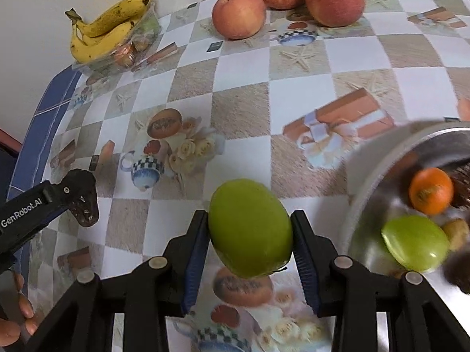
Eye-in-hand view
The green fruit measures 37 mm across.
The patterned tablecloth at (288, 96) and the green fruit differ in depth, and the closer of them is the green fruit.
